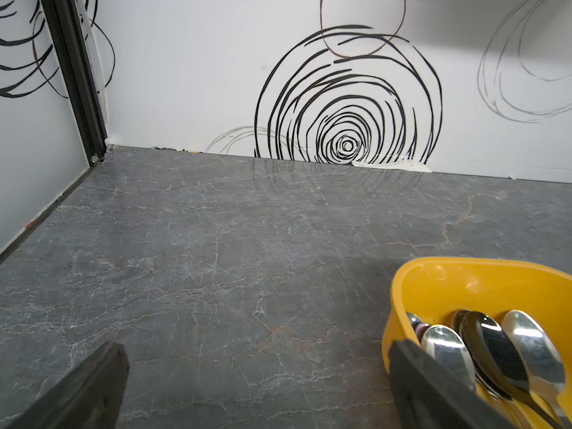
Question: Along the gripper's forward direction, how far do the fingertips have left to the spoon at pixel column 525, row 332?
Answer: Roughly 3.3in

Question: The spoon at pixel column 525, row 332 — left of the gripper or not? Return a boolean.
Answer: False

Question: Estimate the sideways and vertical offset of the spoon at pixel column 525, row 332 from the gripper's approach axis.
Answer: Right: 8.1in, down: 3.9in

